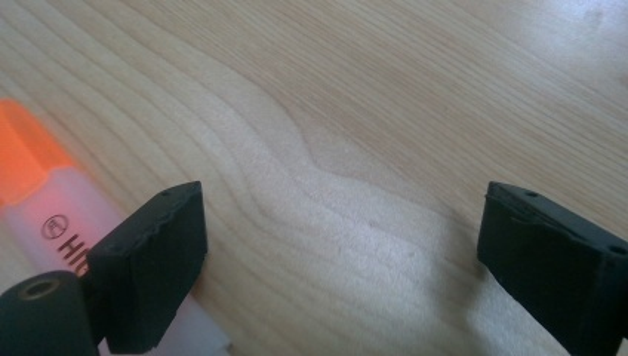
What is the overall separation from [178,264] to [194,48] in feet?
0.323

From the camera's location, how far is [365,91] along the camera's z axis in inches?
4.96

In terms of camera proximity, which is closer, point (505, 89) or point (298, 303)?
point (298, 303)

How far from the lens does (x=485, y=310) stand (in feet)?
0.312

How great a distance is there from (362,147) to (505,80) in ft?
0.218

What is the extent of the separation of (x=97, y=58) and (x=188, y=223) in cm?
10.0

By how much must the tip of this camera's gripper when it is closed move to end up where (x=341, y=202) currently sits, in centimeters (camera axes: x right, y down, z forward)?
(0.1, 0.2, -0.4)

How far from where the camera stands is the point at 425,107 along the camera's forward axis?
12.3 centimetres

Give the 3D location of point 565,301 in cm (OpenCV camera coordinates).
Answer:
(4.9, 2.4, 6.3)

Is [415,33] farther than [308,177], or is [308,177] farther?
[415,33]

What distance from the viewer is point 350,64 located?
131mm

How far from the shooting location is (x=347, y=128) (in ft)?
0.392

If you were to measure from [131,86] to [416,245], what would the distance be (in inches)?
4.82

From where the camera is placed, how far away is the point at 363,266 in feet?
0.329

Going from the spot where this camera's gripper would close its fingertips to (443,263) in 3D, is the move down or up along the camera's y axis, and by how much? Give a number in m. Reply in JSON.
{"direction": "down", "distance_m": 0.020}

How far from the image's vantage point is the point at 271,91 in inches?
4.96

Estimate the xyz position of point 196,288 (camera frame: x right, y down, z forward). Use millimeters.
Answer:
(-36, 34, 97)

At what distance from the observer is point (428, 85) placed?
0.127 metres

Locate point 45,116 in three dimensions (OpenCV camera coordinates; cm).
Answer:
(-10.2, -2.3, 12.1)

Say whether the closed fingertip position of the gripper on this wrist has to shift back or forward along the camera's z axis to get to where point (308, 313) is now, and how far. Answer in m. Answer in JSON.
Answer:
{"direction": "back", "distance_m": 0.018}

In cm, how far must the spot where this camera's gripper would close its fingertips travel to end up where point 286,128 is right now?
3.2

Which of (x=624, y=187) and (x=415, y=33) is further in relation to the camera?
(x=415, y=33)

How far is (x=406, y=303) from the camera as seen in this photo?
96 millimetres

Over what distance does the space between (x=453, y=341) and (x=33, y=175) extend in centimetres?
13.8

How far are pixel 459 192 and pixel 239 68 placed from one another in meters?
0.096
